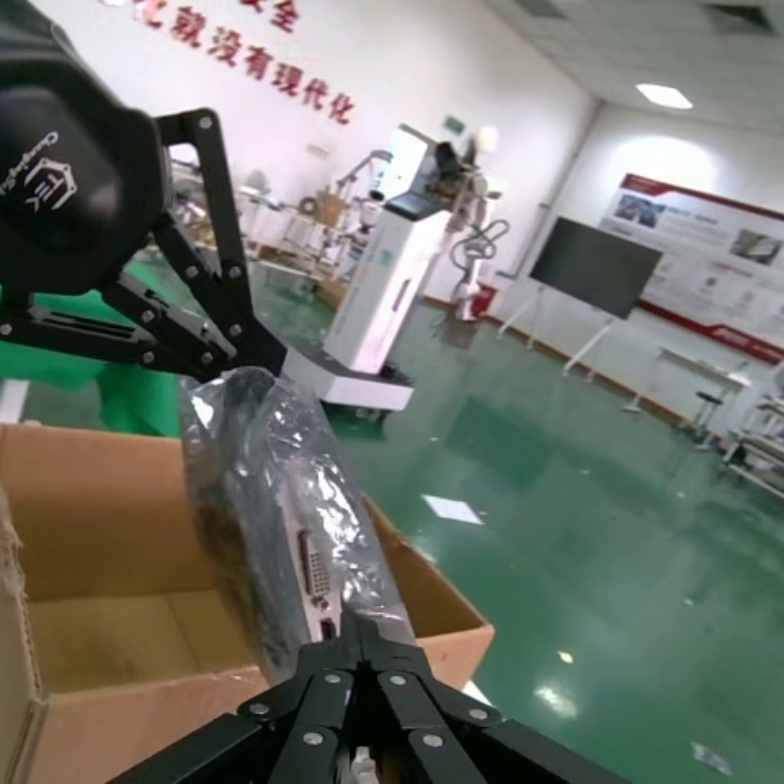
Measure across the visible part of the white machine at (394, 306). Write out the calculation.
True size ≈ 131.6 cm
Edge pixels: (330, 402), (483, 175)
Size in the image = √((483 − 330)² + (402 − 175)²) = 274 px
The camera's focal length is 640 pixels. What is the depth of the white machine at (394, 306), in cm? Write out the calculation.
Depth = focal length × true size ÷ size in the image = 640 × 131.6 ÷ 274 = 307.4 cm
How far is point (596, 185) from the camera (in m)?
7.06
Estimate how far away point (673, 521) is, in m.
3.87
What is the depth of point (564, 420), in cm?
519.9
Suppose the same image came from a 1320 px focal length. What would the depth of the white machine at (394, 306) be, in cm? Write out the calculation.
Depth = focal length × true size ÷ size in the image = 1320 × 131.6 ÷ 274 = 634.0 cm
